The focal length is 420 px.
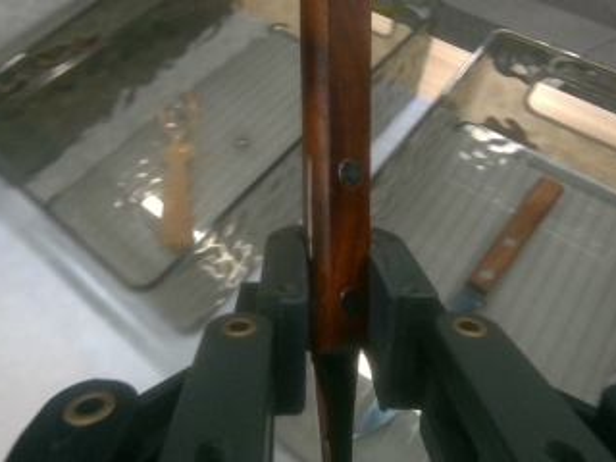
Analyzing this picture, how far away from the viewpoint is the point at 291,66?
0.35m

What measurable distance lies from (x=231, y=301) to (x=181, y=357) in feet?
0.14

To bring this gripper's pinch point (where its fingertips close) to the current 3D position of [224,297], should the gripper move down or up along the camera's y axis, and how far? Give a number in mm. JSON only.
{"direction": "down", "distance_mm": 32}

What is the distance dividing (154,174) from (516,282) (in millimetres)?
250

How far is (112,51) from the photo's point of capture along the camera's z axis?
0.872 feet

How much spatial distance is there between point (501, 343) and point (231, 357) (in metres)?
0.04

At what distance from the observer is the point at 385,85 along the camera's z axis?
0.880 feet

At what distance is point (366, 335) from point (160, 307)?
0.438 ft

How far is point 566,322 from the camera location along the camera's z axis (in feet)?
0.80

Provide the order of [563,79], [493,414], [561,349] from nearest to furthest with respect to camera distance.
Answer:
[493,414]
[561,349]
[563,79]

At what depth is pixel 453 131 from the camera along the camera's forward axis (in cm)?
31.2

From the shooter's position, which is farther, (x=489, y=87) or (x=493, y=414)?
(x=489, y=87)

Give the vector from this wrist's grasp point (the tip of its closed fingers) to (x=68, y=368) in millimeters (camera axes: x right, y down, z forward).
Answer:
(-142, 72, 120)

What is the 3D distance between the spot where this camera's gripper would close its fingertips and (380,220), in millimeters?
161

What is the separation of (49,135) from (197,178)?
96mm

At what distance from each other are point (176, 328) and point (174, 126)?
15.8cm

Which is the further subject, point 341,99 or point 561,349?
point 561,349

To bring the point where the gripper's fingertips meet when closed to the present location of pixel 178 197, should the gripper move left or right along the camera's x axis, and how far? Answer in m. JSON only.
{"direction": "left", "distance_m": 0.095}

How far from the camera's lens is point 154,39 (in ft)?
0.94

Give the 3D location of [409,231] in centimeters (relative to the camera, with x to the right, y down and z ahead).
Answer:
(6.5, 0.1, 27.4)

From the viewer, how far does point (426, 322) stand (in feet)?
0.24

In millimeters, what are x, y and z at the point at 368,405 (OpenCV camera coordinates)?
(31, 91, 218)

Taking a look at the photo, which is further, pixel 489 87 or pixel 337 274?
pixel 489 87

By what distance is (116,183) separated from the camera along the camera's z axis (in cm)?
29.4

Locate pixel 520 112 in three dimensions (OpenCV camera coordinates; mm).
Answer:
(145, -81, 290)

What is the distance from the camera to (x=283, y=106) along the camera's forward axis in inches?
12.92

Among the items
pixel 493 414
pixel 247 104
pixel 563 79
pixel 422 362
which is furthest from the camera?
pixel 247 104
